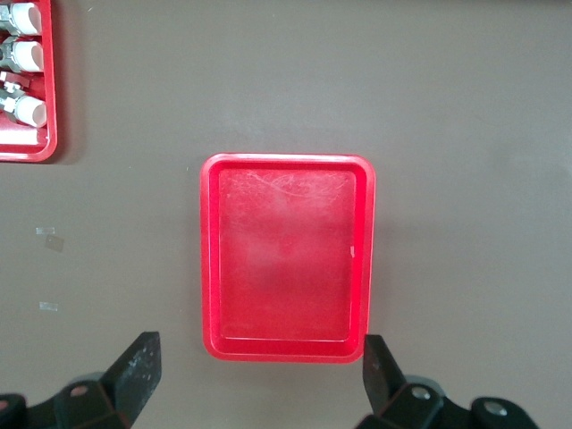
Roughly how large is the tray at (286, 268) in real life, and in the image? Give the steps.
True size ≈ 33.0 cm
Opposite edges: (285, 361), (288, 155)
Size in pixels = √((288 - 285)² + (361 - 155)²) = 206 px
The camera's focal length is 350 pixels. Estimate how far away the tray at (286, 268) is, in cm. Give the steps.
Depth = focal length × true size / size in pixels = 350 × 33.0 / 206 = 56.1 cm
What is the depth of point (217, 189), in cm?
55.1
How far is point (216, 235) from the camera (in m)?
0.56
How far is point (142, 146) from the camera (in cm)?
55.1
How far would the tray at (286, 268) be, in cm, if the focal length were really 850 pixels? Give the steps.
Depth = focal length × true size / size in pixels = 850 × 33.0 / 206 = 136.2 cm
